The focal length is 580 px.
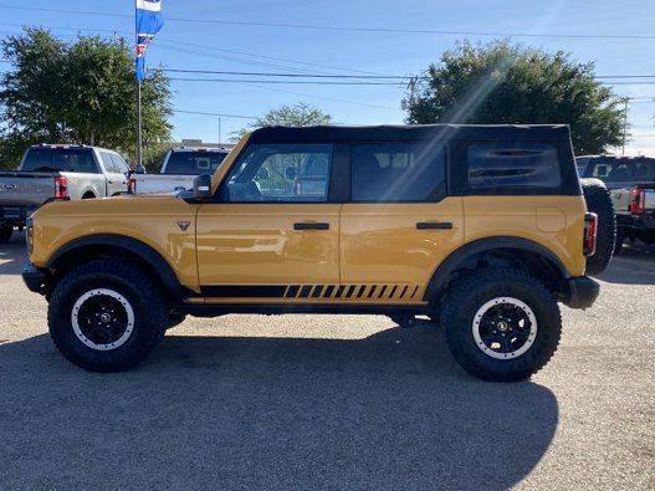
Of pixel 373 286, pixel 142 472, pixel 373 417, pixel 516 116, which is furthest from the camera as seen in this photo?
pixel 516 116

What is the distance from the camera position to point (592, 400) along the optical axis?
433cm

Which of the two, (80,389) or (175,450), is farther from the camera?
(80,389)

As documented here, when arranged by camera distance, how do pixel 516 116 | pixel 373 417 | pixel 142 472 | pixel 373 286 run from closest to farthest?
pixel 142 472 → pixel 373 417 → pixel 373 286 → pixel 516 116

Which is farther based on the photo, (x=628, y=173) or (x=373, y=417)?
(x=628, y=173)

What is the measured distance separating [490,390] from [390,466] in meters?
1.51

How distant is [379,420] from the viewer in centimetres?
392

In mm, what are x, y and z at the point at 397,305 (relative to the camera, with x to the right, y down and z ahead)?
(571, 490, 4796)

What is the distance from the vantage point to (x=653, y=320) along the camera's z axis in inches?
268

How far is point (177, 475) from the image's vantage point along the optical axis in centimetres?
317

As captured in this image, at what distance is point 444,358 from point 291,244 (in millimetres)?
1839

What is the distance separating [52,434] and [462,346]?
3000 mm

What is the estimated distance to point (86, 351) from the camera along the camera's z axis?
478 cm

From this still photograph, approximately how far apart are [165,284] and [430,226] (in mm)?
2209

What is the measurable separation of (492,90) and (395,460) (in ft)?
80.8

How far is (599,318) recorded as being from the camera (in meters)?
6.82

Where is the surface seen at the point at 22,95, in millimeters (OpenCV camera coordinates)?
(-11259, -5558, 21496)

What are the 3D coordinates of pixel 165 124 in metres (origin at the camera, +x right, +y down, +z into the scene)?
(-6.81, -5.08, 24.58)

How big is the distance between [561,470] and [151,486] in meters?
2.27

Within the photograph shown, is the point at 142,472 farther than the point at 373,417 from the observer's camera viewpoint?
No

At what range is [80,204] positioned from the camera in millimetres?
4910

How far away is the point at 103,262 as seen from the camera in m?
4.86

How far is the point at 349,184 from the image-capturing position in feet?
15.6
